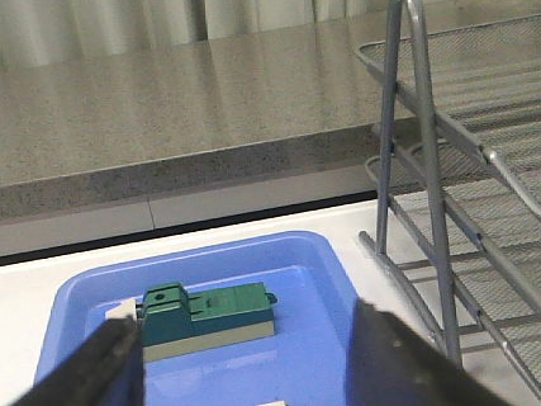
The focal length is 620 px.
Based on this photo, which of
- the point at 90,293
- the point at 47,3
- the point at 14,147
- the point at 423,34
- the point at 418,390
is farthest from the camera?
the point at 47,3

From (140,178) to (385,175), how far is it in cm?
28.2

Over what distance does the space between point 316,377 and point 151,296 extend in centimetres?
15.3

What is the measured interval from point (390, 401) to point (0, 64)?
1.309 meters

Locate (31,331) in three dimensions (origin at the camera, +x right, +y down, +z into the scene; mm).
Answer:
(-229, 123, 586)

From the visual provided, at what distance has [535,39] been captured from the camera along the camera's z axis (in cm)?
64.9

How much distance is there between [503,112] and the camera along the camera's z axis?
0.509 m

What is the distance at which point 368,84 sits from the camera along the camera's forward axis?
0.844 meters

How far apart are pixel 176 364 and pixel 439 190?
254mm

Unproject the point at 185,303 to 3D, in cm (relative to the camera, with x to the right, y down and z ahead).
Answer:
(-7.2, 8.6, 52.4)

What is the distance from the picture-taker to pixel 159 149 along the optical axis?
28.11 inches

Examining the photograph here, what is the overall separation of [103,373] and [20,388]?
479mm

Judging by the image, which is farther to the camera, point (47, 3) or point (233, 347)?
point (47, 3)

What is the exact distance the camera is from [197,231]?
736mm

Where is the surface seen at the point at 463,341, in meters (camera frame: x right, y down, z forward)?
(0.153, 0.111, 0.505)

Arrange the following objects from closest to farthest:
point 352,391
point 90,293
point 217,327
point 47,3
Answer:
point 352,391 → point 217,327 → point 90,293 → point 47,3

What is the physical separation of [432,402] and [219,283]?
0.540 meters

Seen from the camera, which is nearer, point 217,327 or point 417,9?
point 417,9

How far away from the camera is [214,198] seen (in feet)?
2.362

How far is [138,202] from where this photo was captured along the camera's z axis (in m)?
0.706

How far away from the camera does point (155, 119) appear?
816 mm

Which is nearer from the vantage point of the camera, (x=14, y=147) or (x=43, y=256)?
(x=43, y=256)

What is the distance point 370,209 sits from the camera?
2.370 ft
